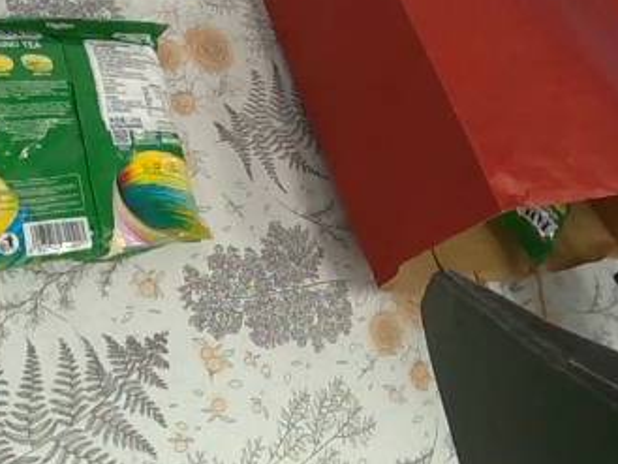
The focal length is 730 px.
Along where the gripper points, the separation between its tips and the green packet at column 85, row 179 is 18.8 cm.
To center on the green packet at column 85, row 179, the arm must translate left.
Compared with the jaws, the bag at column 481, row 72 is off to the right.
